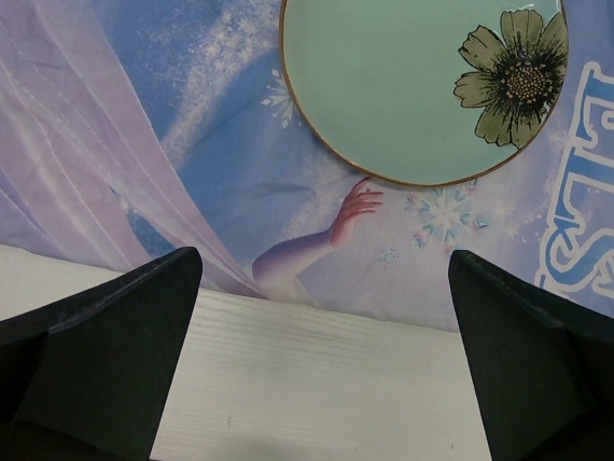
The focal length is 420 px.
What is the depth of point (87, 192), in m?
0.271
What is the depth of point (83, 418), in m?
0.083
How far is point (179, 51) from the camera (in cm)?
27.7
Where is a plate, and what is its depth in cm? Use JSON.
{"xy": [424, 51], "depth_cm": 29.4}
